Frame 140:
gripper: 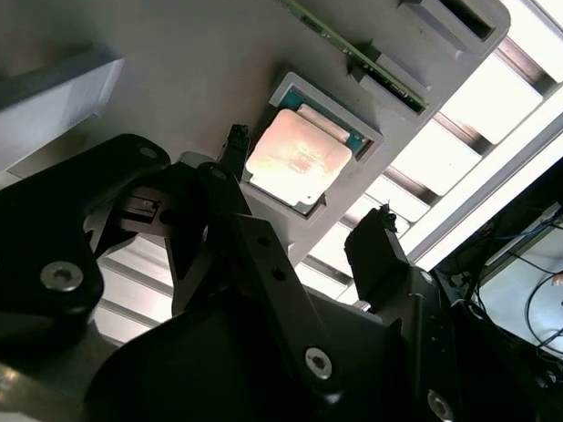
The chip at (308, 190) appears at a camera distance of 19.1 centimeters.
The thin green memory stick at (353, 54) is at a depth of 15.2 centimeters.
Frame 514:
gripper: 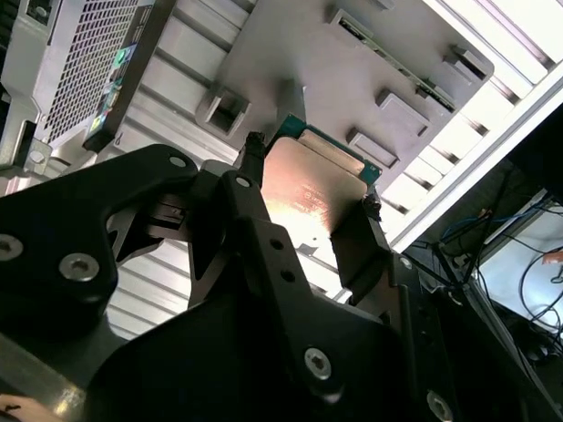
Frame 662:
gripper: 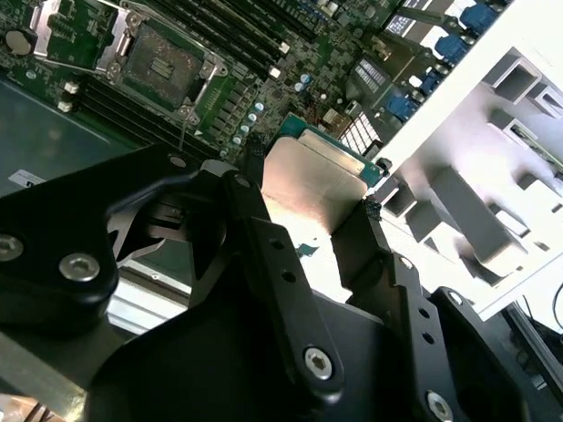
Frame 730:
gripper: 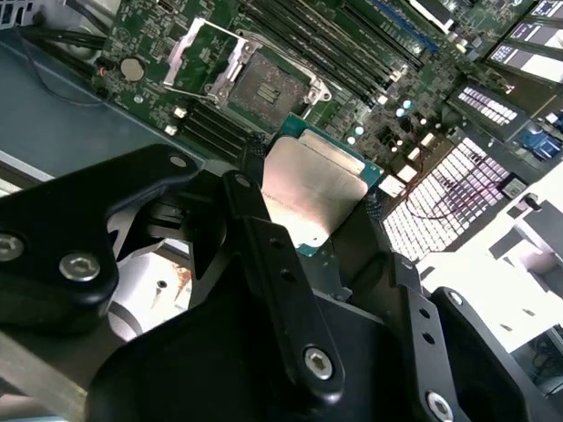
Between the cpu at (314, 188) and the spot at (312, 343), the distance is 8.6 centimeters.
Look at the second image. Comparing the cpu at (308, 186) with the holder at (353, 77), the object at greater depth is the holder.
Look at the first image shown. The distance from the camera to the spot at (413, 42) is 16.5 centimeters.
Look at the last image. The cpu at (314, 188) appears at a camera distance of 14.4 centimeters.
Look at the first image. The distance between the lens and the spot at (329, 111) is 17.2 centimeters.
